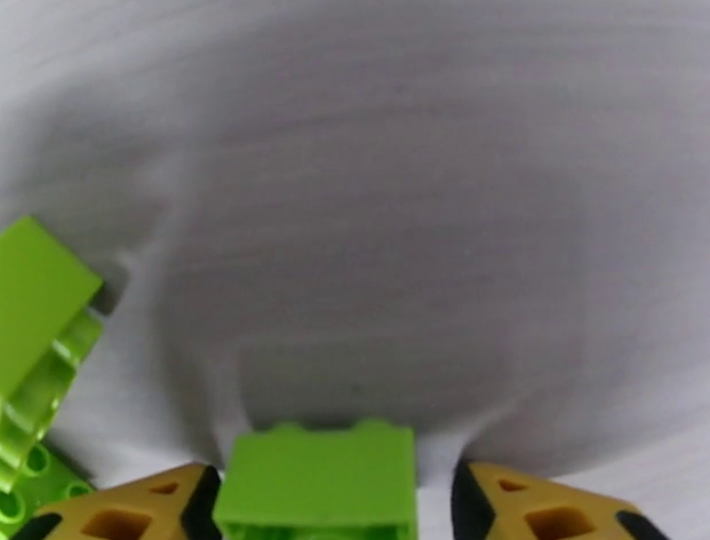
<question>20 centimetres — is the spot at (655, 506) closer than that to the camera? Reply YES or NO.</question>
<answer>YES</answer>
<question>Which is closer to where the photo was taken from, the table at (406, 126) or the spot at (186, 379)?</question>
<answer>the table at (406, 126)</answer>
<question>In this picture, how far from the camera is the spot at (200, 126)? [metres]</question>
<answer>approximately 0.060 metres</answer>
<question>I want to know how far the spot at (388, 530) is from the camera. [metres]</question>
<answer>approximately 0.077 metres</answer>
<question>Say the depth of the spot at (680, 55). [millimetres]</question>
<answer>approximately 50 millimetres</answer>
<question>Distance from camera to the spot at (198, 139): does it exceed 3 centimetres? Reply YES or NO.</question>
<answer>YES</answer>
